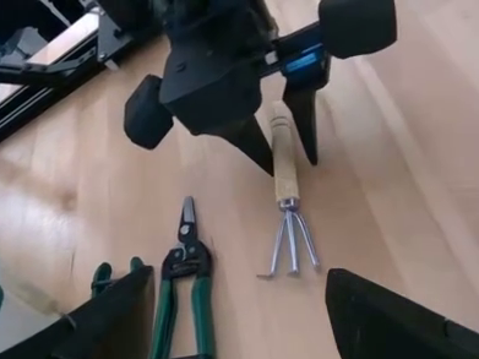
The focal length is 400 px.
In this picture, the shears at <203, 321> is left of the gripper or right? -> Left.
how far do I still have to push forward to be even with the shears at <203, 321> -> 149 millimetres or so.
